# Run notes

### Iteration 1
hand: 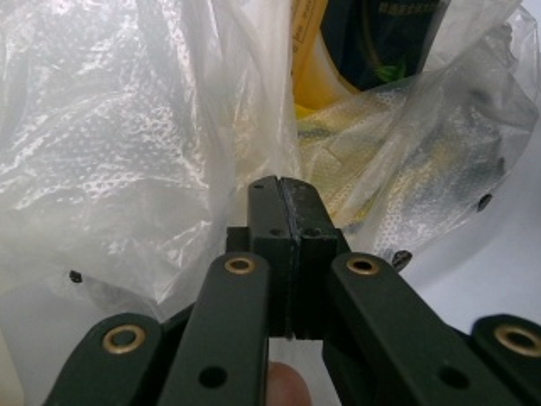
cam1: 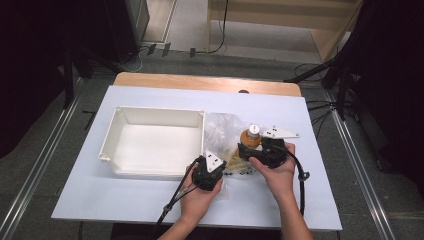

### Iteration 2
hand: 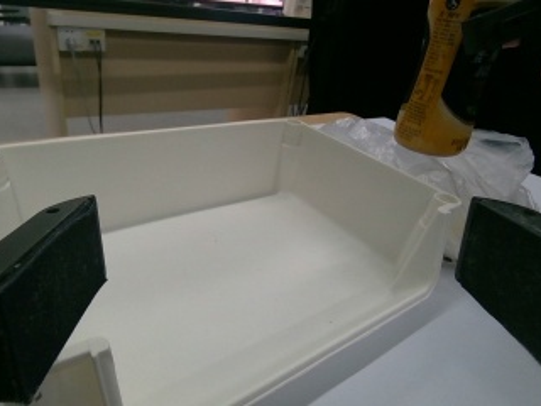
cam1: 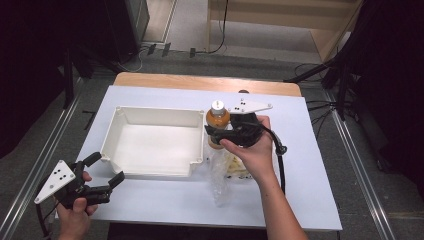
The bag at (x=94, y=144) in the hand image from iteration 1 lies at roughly 12.1cm from the camera.
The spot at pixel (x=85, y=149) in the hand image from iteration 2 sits 27.0cm from the camera.
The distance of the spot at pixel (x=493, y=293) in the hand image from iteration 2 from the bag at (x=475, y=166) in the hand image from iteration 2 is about 34.7cm.
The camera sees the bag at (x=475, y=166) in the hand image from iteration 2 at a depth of 39.0cm.
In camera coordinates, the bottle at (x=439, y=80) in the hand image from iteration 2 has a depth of 28.8cm.
